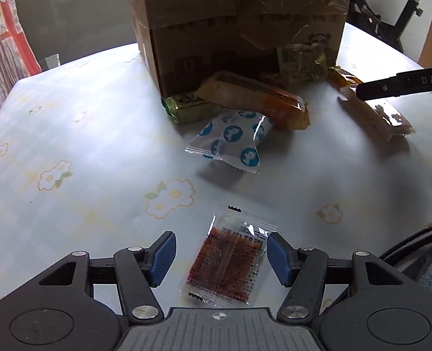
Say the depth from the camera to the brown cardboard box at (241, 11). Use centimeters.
Roughly 24.7 cm.
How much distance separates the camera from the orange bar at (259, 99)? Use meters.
Somewhere near 0.249 m.
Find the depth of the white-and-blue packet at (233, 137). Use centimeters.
The depth is 21.4 cm.
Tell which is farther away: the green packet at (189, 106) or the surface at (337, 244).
I'd go with the green packet at (189, 106).
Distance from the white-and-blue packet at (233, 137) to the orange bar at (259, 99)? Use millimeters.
They're about 64 mm apart.
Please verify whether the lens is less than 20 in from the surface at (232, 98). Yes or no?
Yes
